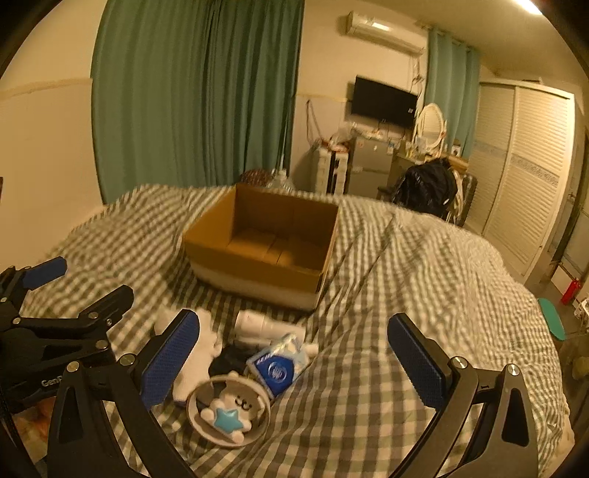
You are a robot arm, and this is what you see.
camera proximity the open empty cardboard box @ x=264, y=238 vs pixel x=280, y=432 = pixel x=280, y=432
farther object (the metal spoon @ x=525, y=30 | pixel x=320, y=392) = can't see any metal spoon
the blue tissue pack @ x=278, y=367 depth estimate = 23.4 centimeters
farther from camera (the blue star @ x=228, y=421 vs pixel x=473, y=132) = pixel x=473, y=132
